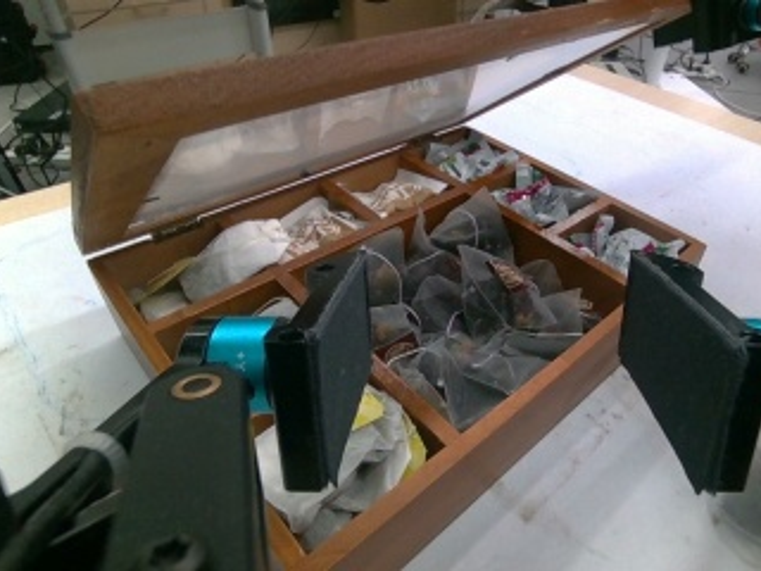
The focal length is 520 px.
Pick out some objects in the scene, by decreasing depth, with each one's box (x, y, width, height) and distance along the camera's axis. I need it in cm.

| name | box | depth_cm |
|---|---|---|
| pyramid tea bag | [430, 190, 84, 72] | 28.9 |
| white tea bag | [178, 219, 110, 83] | 25.6 |
| white tea bag | [138, 290, 50, 31] | 24.5 |
| white tea bag | [254, 297, 46, 22] | 23.0 |
| white tea bag | [257, 385, 154, 150] | 18.3 |

